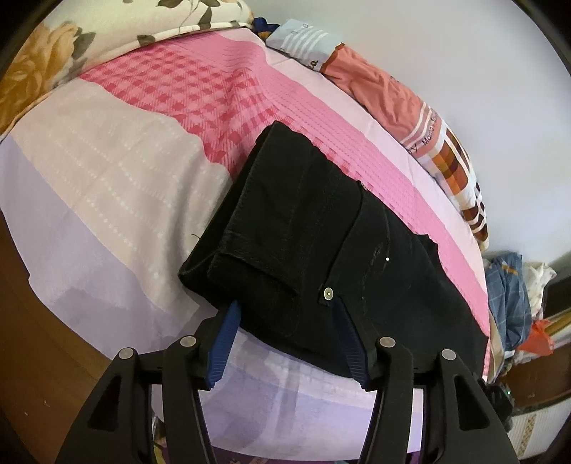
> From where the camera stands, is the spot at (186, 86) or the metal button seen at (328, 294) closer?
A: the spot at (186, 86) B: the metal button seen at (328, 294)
B
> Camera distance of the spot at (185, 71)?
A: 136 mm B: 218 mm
B
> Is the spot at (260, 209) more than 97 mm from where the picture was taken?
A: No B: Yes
B
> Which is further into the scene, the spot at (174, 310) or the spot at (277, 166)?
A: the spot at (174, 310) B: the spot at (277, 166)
B
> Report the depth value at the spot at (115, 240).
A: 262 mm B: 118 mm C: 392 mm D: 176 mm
B
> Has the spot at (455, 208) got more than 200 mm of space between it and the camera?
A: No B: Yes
B
